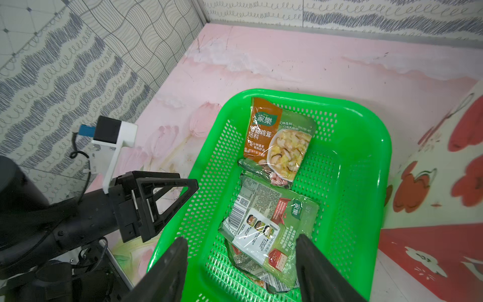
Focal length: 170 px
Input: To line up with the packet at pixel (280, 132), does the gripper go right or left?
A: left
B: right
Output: B: right
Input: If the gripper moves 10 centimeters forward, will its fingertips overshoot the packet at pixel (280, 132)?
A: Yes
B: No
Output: B: No
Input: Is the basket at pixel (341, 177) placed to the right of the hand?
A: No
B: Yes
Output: B: Yes
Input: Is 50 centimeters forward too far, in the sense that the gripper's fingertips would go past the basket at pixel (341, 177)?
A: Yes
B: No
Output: A: Yes
